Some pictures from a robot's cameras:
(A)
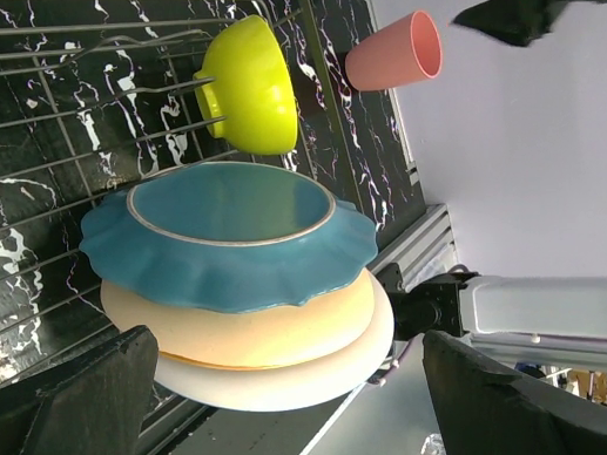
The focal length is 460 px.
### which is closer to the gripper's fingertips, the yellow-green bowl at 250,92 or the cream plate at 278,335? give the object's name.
the cream plate

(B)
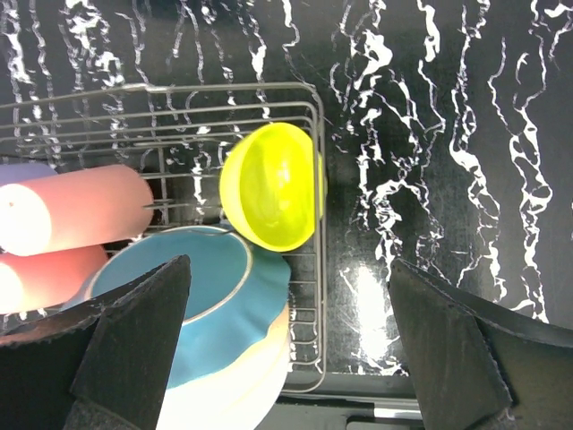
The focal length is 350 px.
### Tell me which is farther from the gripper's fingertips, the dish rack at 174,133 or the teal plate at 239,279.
the dish rack

